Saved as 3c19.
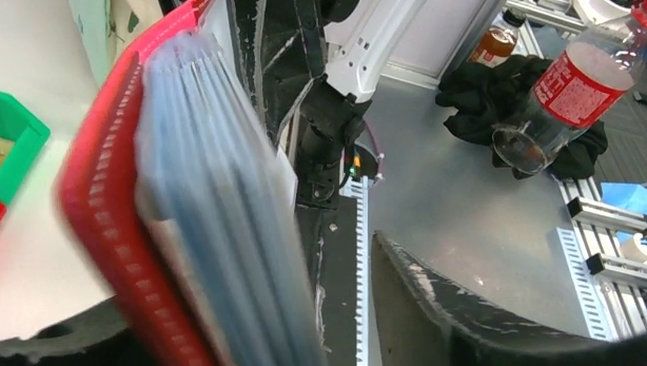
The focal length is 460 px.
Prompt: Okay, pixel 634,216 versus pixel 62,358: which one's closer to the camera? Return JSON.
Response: {"answer": "pixel 62,358"}

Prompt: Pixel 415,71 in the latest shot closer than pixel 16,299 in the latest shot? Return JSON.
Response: {"answer": false}

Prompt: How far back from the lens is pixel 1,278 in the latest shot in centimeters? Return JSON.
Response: {"answer_cm": 46.4}

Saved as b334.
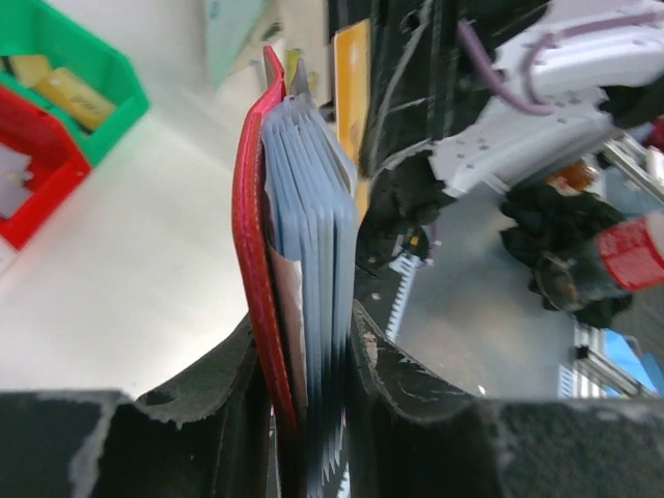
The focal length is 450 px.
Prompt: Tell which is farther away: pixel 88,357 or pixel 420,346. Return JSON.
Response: {"answer": "pixel 420,346"}

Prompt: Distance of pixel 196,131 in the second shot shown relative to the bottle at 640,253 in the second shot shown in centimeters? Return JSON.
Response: {"answer_cm": 66.7}

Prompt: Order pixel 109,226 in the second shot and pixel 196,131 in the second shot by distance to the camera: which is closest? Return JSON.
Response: {"answer": "pixel 109,226 in the second shot"}

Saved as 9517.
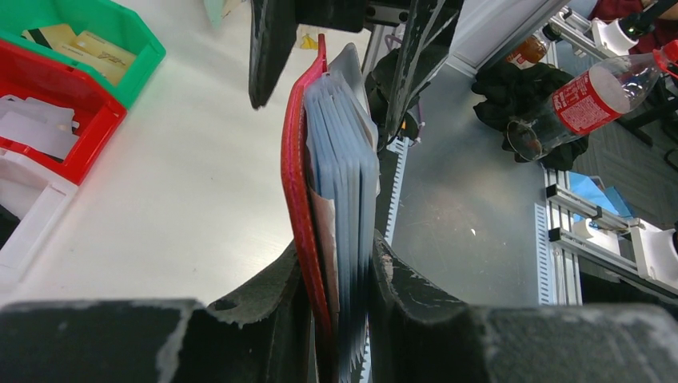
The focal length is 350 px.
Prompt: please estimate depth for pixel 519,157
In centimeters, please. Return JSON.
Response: {"answer_cm": 79.7}

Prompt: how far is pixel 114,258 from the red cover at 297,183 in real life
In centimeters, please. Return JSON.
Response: {"answer_cm": 44.2}

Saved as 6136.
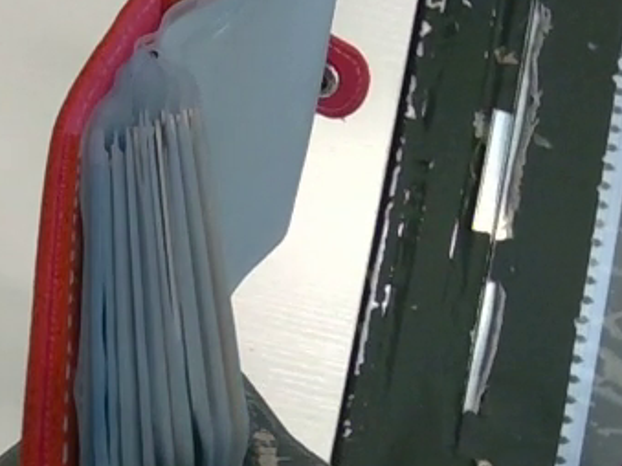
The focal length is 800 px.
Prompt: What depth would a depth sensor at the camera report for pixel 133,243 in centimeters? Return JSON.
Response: {"answer_cm": 9.4}

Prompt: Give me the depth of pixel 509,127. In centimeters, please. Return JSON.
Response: {"answer_cm": 46.8}

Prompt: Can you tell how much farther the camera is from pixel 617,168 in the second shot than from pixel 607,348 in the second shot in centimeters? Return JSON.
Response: {"answer_cm": 38.5}

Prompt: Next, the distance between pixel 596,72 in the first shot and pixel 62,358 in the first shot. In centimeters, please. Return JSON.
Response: {"answer_cm": 75.3}

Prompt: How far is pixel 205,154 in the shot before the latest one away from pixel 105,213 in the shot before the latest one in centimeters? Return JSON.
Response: {"answer_cm": 14.9}

